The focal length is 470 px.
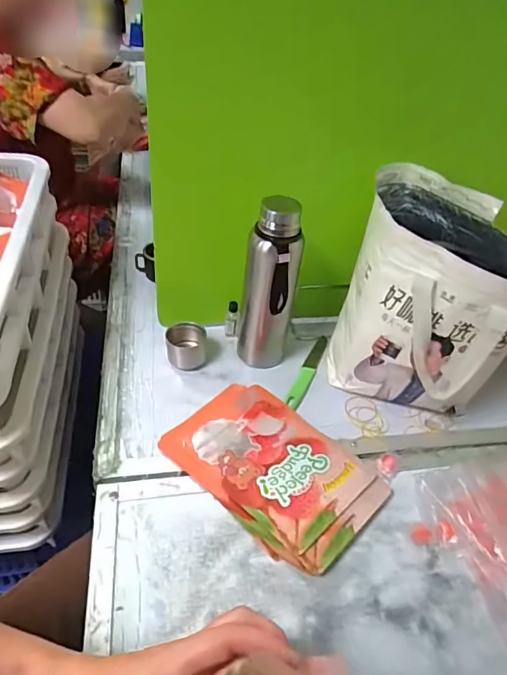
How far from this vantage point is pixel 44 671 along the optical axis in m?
0.318

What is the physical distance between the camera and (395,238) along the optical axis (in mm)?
576

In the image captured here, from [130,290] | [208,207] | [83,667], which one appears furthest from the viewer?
[130,290]

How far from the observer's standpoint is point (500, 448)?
67.1 cm

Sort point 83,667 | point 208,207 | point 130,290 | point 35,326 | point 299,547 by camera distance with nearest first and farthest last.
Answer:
point 83,667, point 299,547, point 208,207, point 35,326, point 130,290

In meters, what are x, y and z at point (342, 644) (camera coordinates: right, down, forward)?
(0.089, 0.306, 0.472)

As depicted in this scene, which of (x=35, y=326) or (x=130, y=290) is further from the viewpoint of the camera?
(x=130, y=290)

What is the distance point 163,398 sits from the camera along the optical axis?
694mm

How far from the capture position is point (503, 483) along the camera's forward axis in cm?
61.9

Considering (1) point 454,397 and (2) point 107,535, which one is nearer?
(2) point 107,535

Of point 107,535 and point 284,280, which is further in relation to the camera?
point 284,280

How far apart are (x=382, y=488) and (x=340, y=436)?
102 mm

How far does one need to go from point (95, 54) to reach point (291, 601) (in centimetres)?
206.0

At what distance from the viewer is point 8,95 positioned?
81.3cm

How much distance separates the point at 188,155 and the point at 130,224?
1.857ft

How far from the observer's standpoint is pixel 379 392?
694 millimetres

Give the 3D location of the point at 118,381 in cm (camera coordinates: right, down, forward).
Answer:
(-20.2, 6.6, 70.9)

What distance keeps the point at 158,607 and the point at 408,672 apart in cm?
25.4

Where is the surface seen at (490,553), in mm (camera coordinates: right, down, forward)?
(261, 238, 521)

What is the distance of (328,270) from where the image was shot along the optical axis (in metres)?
0.768

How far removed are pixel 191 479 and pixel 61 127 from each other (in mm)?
658

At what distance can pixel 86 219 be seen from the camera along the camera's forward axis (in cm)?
110.6

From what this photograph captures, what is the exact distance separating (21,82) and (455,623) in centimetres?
98.9
